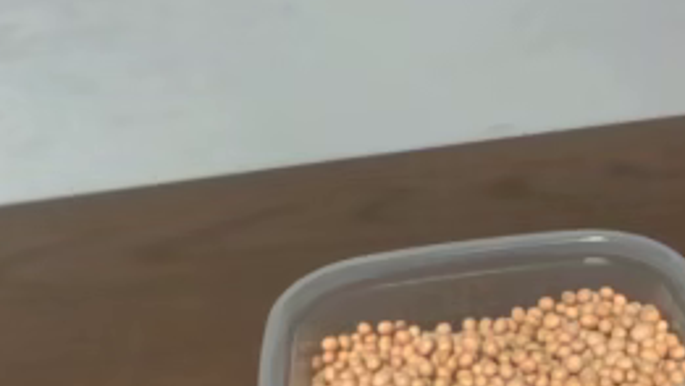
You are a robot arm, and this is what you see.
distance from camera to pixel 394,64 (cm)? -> Around 59.9 cm.
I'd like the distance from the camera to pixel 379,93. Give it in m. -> That's 0.608 m.
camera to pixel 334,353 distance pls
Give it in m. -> Looks like 0.320 m.
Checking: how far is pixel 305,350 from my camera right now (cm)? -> Depth: 31.5 cm.
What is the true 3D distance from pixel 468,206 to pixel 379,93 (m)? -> roughly 0.122 m
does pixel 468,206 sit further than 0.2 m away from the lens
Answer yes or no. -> yes
